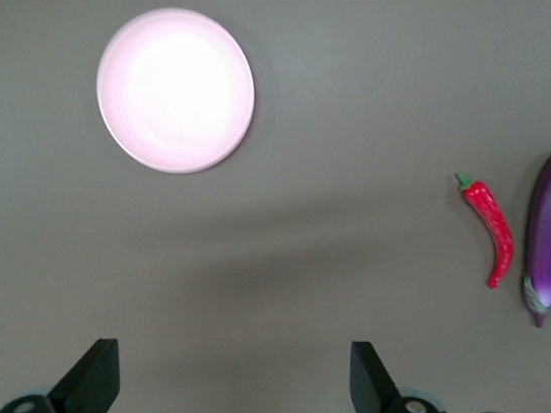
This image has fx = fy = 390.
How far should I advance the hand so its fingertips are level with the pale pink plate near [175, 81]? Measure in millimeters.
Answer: 361 mm
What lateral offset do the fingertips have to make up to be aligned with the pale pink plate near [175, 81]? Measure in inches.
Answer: 4.0 in to the left
